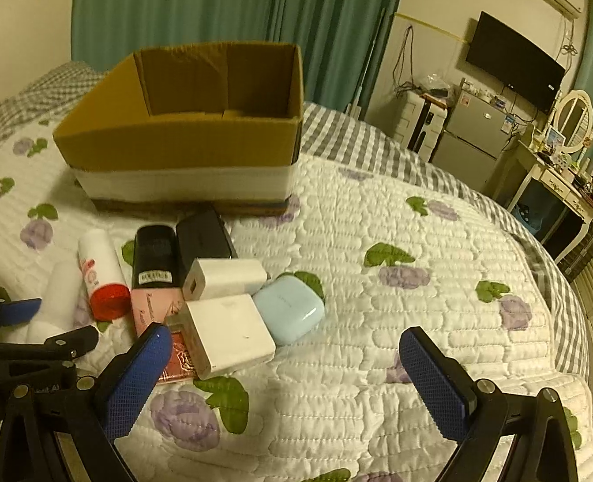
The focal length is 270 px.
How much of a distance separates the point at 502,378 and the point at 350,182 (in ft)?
0.837

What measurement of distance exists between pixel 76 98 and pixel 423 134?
1614 mm

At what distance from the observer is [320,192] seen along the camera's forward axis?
0.286 m

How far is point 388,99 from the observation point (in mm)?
1709

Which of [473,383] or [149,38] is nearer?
[473,383]

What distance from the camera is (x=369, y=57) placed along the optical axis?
5.323 feet

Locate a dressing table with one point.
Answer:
(556, 185)

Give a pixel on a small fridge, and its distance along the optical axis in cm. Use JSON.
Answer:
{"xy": [469, 141], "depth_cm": 130.7}

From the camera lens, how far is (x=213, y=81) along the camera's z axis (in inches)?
11.59

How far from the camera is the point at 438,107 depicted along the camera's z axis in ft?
4.138

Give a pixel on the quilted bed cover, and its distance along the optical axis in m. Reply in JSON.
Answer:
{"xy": [376, 348], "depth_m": 0.176}

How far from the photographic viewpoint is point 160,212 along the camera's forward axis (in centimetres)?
24.8

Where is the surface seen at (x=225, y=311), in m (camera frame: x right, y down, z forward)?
(-0.046, 0.046, 0.168)

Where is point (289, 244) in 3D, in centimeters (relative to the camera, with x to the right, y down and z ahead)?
(-0.7, 0.3, 25.2)

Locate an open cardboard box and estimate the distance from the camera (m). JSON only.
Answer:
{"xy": [182, 145], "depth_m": 0.177}

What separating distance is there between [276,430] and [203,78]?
14.64 inches

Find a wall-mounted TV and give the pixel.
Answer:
[513, 61]

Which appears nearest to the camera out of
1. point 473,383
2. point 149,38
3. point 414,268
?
point 473,383

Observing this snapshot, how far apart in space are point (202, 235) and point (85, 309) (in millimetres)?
122

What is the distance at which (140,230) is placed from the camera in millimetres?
231

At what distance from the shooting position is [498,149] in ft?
4.108

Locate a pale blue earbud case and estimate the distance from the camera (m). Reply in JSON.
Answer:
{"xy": [288, 308], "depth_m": 0.187}

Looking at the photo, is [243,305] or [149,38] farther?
[149,38]
